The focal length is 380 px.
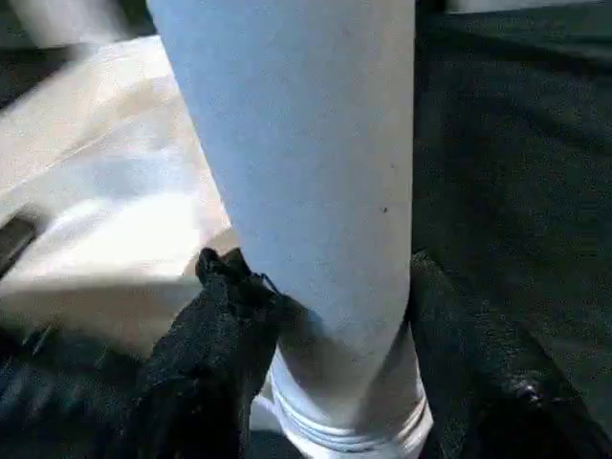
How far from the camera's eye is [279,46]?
53mm

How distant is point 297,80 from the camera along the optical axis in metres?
0.056

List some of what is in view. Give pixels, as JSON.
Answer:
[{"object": "leg", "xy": [306, 163]}]

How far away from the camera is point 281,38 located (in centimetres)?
5.3
